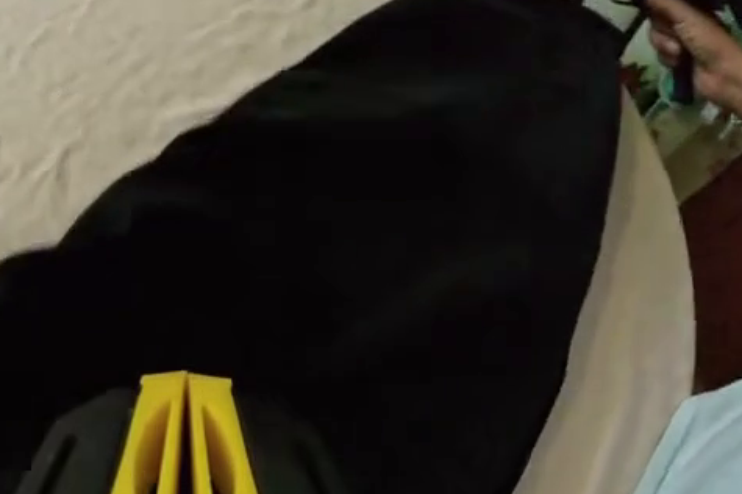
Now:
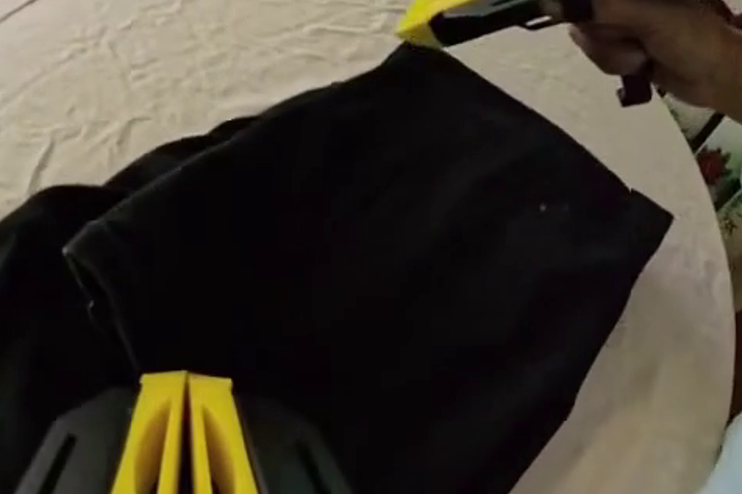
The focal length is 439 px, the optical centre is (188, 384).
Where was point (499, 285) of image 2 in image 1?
[494, 278]
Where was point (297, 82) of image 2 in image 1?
[237, 77]
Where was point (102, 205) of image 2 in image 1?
[72, 271]
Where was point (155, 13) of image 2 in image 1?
[63, 20]
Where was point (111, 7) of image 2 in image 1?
[13, 21]
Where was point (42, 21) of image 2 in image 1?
out of view
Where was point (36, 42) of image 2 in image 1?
out of view
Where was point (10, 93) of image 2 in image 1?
out of view
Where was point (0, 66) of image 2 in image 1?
out of view
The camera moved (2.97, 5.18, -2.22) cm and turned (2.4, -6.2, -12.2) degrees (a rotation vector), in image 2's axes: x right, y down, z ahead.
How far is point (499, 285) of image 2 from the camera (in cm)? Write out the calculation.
Same point in image 1: (494, 278)
Lens distortion: too large to triangulate
Depth by eye ~ 24.2 cm
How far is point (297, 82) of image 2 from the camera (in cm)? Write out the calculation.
Same point in image 1: (237, 77)
Lens distortion: too large to triangulate
Depth by eye ~ 35.7 cm
